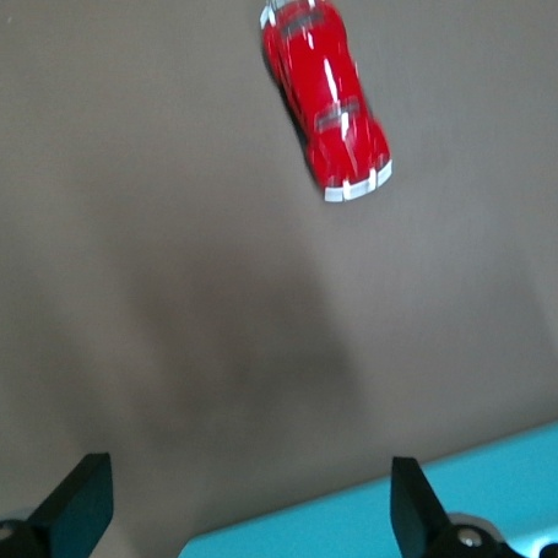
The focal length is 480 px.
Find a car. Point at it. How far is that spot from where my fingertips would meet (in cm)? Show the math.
Where the fingertips would meet: at (256, 469), depth ~ 16.4 cm
Car: at (313, 68), depth ~ 26.2 cm
Forward = object depth - fingertip depth = 26.2 - 16.4 = 9.8 cm
Right of the fingertips ~ 2.5 cm
Down from the fingertips ~ -18.6 cm
Total distance = sqrt(forward**2 + right**2 + down**2) = sqrt(9.8**2 + 2.5**2 + (-18.6)**2) = 21.2 cm
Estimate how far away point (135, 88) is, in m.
0.30
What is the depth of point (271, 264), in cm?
31.2
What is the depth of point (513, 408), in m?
0.32
